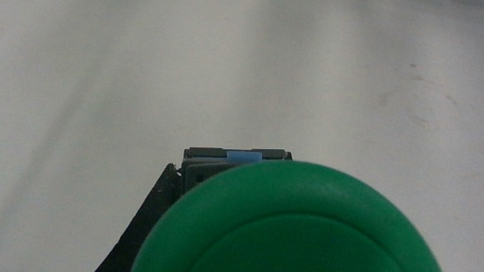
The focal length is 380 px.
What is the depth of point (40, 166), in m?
0.318
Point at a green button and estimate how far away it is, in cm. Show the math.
Location: (288, 246)
Endpoints: (147, 236), (422, 236)
Size in the image = 422 - 147 = 275 px
Actual size ≈ 5.0 cm
Distance = focal length × actual size / size in the image = 380 × 5.0 / 275 = 6.9 cm
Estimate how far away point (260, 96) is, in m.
0.375
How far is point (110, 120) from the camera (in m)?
0.350
